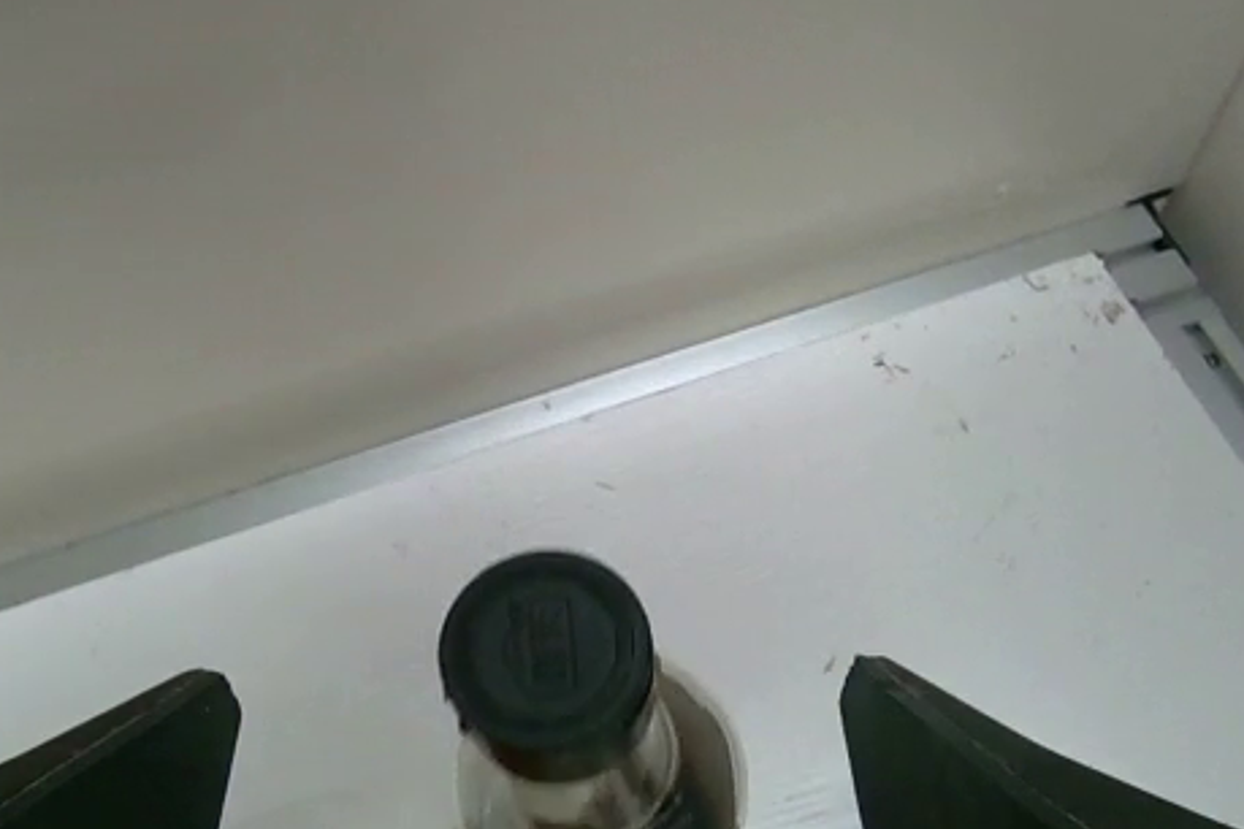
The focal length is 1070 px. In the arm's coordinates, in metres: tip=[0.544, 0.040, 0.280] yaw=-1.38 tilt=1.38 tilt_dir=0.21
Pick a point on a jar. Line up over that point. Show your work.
Jar: pixel (600, 770)
Where the gripper would land: (535, 689)
Error right in the picture ≈ 0.008 m
Error up in the picture ≈ -0.008 m
Picture right, in the arm's axes = (cos(yaw), sin(yaw)) = (cos(-1.38), sin(-1.38)) = (0.190, -0.982)
Picture up, in the arm's axes = (-sin(yaw), cos(yaw)) = (0.982, 0.190)
Move = error right · picture right + error up · picture up = 0.008 · (0.190, -0.982) + (-0.008) · (0.982, 0.190) = (-0.006, -0.009) m
Target = tip + move = (0.544, 0.040) + (-0.006, -0.009) = (0.538, 0.031) m
Distance to move = √((-0.006)² + (-0.009)²) = 0.011 m
Lined up before the move (within 0.02 m)? 0.011 < 0.02, so yes
